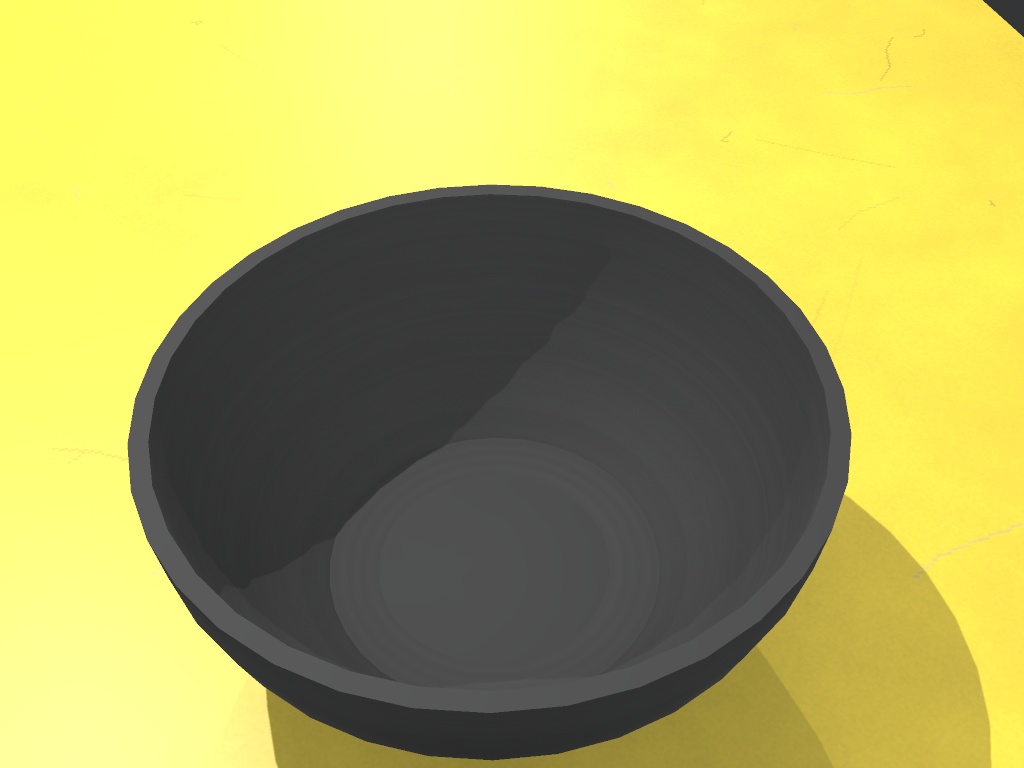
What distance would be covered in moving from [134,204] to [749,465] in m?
0.172

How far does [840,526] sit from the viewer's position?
0.735 feet

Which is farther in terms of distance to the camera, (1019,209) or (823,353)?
(1019,209)

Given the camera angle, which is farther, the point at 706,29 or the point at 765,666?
the point at 706,29

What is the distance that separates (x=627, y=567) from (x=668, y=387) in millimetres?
34

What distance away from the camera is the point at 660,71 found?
339mm

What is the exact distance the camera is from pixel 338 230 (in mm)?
215

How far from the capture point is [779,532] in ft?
0.620

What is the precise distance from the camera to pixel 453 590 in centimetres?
21.0

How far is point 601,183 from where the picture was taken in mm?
301

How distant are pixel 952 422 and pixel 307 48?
0.691 ft

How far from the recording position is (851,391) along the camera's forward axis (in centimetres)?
24.9

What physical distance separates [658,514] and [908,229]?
0.115m

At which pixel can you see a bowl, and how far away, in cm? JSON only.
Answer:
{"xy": [490, 466], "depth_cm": 22.9}

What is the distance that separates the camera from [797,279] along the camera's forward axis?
27.4 cm

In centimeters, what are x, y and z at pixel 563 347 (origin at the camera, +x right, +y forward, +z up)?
(1.0, 23.2, 0.7)

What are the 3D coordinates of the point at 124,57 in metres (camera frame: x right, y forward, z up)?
(-0.112, 0.346, 0.094)

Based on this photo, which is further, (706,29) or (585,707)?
(706,29)
